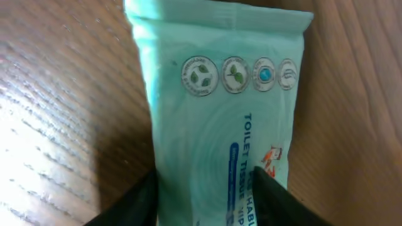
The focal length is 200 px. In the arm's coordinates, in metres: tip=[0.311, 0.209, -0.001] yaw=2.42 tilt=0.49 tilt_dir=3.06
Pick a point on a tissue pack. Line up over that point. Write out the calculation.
Tissue pack: pixel (213, 107)
Spot straight below the gripper: (198, 187)
Error right in the picture ≈ 0.001 m
Error up in the picture ≈ 0.038 m
Picture right, in the arm's axes = (cos(yaw), sin(yaw)) = (cos(2.42), sin(2.42)) = (-0.751, 0.661)
Picture up, in the arm's axes = (-sin(yaw), cos(yaw)) = (-0.661, -0.751)
Move = error right × picture right + error up × picture up = 0.001 × (-0.751, 0.661) + 0.038 × (-0.661, -0.751) = (-0.026, -0.028) m
New position = tip + move = (0.311, 0.209) + (-0.026, -0.028) = (0.285, 0.181) m
Length of the move = √((-0.026)² + (-0.028)²) = 0.038 m
Lined up before moving (within 0.02 m)? 0.038 ≥ 0.02, so no
